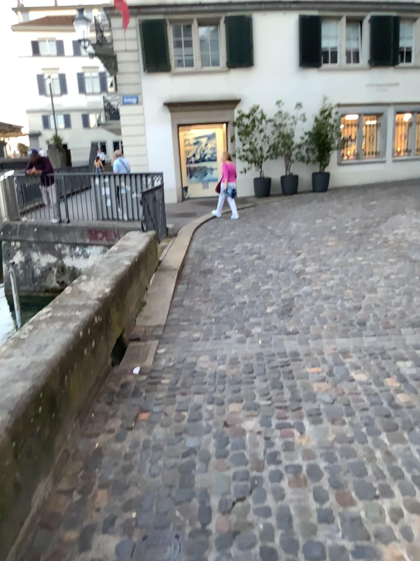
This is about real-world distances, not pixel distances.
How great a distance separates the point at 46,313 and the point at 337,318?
263 centimetres

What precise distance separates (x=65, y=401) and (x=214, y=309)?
2.54 m

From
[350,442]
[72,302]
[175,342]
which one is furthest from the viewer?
[175,342]

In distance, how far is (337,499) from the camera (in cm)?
211

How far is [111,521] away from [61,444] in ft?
1.97

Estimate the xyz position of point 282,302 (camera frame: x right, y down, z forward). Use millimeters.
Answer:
(786, 301, 4977)

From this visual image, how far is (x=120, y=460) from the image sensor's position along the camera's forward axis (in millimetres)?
2549

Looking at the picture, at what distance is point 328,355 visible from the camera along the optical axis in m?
3.62

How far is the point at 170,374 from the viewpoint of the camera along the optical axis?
3555mm

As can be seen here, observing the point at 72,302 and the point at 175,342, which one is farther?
the point at 175,342

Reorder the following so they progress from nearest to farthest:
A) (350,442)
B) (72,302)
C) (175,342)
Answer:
1. (350,442)
2. (72,302)
3. (175,342)

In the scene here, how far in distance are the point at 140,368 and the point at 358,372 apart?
1675mm

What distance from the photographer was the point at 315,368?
135 inches

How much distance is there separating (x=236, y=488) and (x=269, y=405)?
0.79 metres

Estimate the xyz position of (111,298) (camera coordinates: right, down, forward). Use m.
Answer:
(-0.83, 0.20, 3.95)

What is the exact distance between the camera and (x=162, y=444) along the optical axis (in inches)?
105

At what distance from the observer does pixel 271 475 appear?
231 centimetres

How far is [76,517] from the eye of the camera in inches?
83.9

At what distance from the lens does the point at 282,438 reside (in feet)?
8.57

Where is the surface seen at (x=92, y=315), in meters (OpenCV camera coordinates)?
(-0.83, 0.29, 3.28)

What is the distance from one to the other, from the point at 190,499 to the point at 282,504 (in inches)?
16.9
